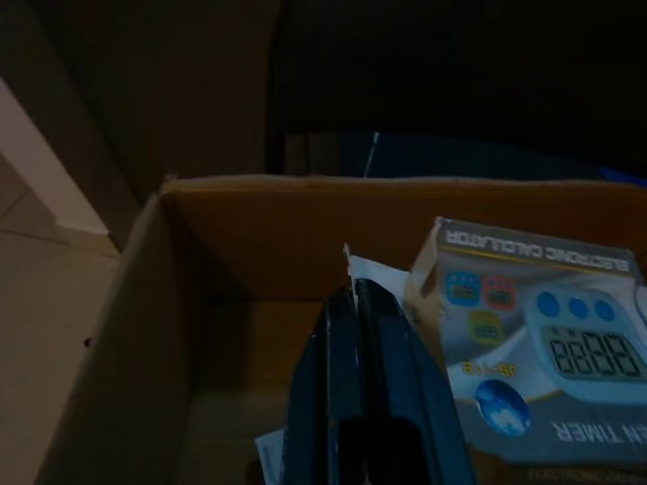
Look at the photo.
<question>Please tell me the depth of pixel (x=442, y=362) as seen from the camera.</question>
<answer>around 9.6 cm</answer>
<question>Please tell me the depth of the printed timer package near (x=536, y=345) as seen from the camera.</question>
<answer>around 10.7 cm</answer>
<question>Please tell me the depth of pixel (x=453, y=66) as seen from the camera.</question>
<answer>around 32.3 cm</answer>
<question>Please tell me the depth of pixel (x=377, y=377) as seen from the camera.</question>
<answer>around 7.0 cm</answer>
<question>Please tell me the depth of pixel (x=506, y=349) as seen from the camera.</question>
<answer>around 10.3 cm</answer>
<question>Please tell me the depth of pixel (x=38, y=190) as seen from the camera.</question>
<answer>around 80.6 cm</answer>
